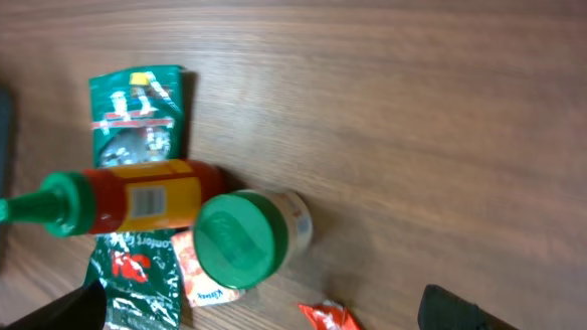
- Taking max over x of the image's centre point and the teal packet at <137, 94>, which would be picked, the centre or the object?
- the centre
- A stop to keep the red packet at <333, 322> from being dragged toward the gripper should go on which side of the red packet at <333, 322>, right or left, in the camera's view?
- left
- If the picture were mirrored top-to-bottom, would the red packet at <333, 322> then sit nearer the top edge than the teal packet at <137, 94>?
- yes
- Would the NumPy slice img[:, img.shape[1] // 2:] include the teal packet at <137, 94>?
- no
